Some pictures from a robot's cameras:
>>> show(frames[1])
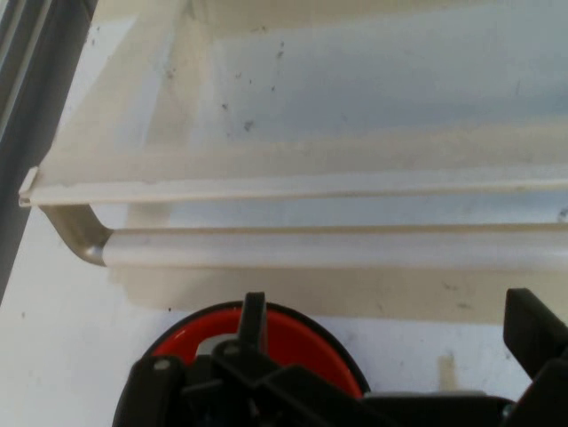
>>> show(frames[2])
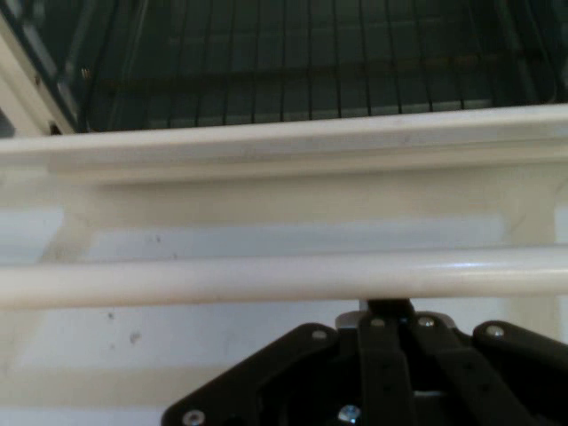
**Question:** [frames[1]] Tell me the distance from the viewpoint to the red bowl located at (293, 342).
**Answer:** around 30.3 cm

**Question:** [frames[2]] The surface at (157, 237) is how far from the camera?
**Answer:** around 43.8 cm

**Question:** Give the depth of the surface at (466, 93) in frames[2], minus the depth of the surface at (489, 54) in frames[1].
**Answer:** 11.7 cm

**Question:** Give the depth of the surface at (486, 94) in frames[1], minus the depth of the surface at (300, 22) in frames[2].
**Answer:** -20.7 cm

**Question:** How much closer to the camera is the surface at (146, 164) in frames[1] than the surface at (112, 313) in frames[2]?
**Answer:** 14.3 cm

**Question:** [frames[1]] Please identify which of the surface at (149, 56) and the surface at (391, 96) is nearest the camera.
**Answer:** the surface at (391, 96)

